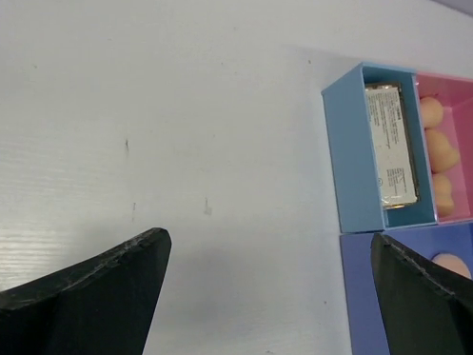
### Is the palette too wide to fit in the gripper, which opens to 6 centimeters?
No

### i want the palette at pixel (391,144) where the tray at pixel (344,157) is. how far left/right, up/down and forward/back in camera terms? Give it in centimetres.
4.5 to the left, 1.2 down and 1.7 forward

